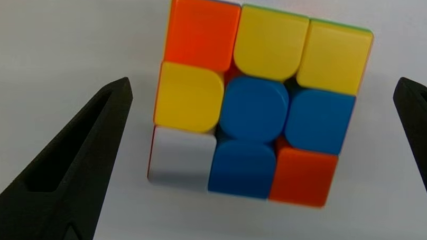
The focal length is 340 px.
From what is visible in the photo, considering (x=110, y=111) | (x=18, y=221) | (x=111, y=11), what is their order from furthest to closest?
1. (x=111, y=11)
2. (x=110, y=111)
3. (x=18, y=221)

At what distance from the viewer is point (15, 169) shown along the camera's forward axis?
18.7 centimetres

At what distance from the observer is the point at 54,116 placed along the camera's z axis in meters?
0.181

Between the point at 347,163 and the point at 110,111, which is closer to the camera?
the point at 110,111

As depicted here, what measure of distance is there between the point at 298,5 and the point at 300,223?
12.2cm

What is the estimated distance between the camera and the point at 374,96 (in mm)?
181

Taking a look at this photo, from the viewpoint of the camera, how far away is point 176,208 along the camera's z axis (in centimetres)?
19.4

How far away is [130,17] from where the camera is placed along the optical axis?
17.0 cm

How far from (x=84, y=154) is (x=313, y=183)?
0.075 meters

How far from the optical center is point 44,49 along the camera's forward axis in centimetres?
17.3

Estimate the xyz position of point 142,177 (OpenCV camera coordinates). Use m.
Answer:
(-0.038, 0.031, 0.189)

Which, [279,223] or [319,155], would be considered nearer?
[319,155]

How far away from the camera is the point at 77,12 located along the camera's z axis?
0.169 metres

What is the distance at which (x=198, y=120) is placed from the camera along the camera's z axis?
0.113 metres

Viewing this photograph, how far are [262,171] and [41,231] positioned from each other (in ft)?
0.228

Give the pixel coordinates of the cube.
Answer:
[256,101]

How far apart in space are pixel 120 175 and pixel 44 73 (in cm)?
6.5

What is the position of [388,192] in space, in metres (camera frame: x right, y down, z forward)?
(0.102, 0.042, 0.195)
